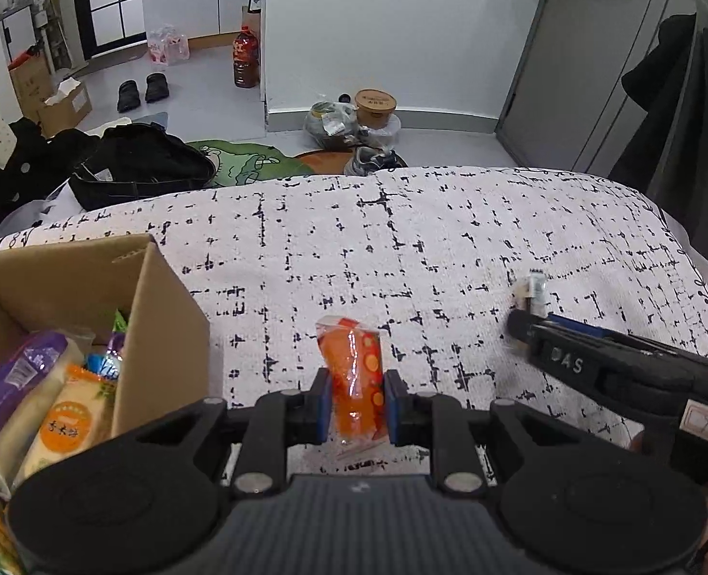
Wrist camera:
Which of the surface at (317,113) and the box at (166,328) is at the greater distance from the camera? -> The surface at (317,113)
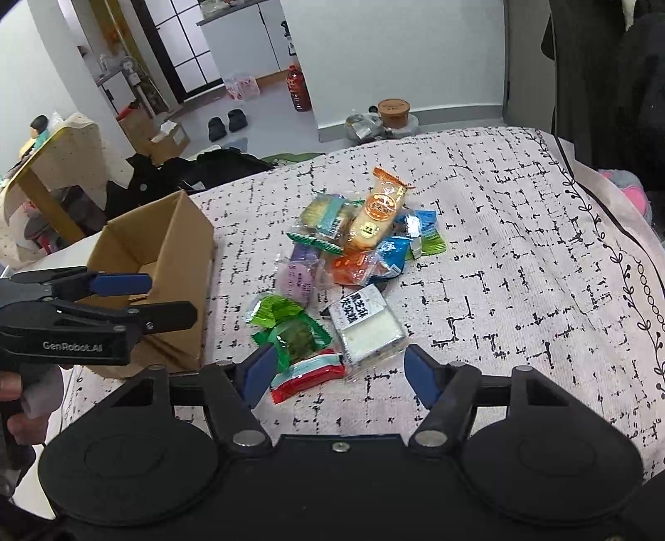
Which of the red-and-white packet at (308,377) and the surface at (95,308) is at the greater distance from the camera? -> The red-and-white packet at (308,377)
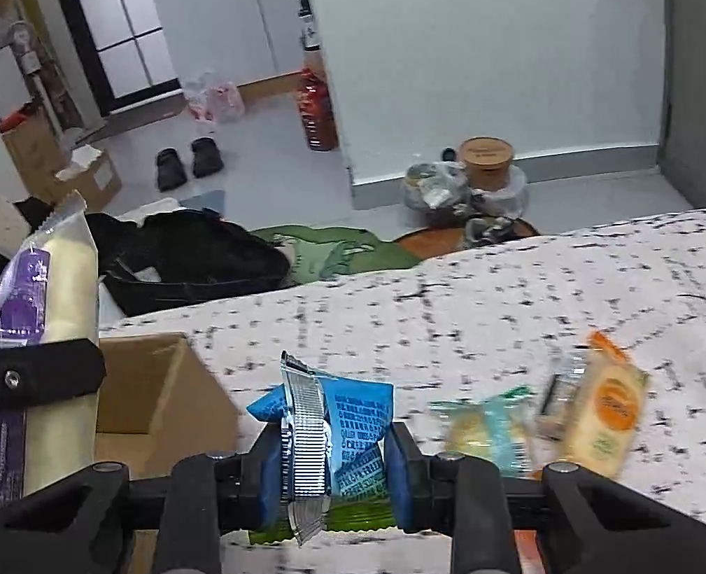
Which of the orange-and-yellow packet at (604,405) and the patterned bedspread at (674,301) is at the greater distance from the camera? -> The patterned bedspread
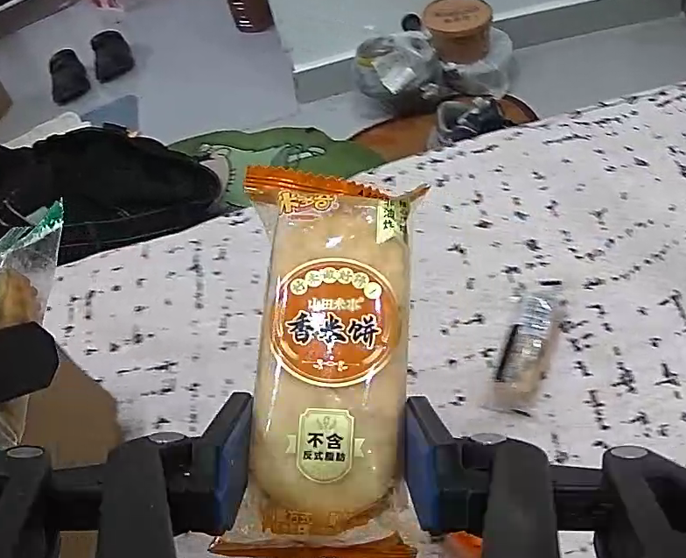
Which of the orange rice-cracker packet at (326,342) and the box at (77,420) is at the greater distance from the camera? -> The box
